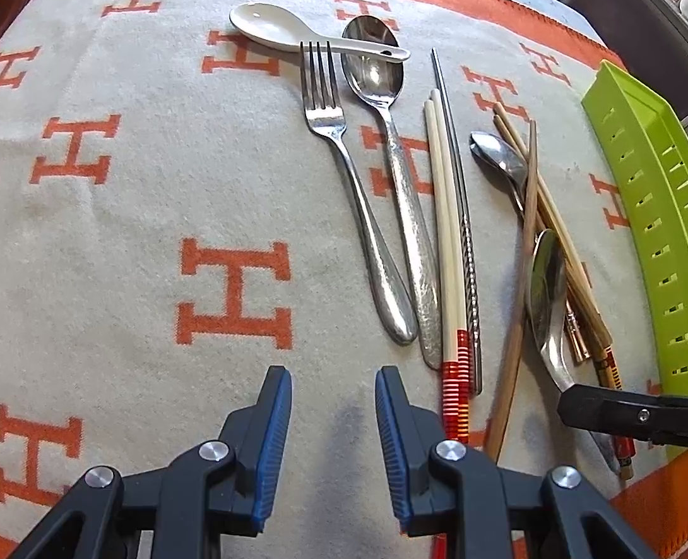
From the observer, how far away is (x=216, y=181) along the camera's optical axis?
0.164 metres

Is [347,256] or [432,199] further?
[432,199]

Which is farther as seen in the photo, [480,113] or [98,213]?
[480,113]

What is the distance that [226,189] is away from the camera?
0.164m

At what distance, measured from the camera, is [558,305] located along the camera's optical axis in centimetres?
16.3

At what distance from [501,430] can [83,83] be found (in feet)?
0.933

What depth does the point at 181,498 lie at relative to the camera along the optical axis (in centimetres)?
6.2

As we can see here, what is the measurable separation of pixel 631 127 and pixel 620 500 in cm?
25.6

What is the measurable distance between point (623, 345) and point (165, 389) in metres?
0.246

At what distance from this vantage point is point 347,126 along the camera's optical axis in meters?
0.193

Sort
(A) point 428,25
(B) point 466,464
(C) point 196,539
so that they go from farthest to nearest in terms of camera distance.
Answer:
(A) point 428,25
(B) point 466,464
(C) point 196,539

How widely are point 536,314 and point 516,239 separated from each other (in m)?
0.051

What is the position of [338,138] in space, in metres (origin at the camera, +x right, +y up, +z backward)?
(-0.003, 0.071, -0.186)

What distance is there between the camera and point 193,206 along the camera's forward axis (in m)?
0.158

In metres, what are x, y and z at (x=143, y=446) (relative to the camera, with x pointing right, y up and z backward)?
(-0.074, -0.063, -0.121)

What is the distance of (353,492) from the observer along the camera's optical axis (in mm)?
134

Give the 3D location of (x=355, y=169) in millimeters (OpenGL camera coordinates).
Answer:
(5, 52, -178)

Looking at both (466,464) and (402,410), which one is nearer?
(466,464)

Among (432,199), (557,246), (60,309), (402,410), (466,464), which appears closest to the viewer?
(466,464)

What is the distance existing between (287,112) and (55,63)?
0.534 feet

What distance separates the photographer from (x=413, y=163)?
194mm

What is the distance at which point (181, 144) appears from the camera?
0.167 meters

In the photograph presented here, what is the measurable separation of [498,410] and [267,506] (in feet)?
0.386
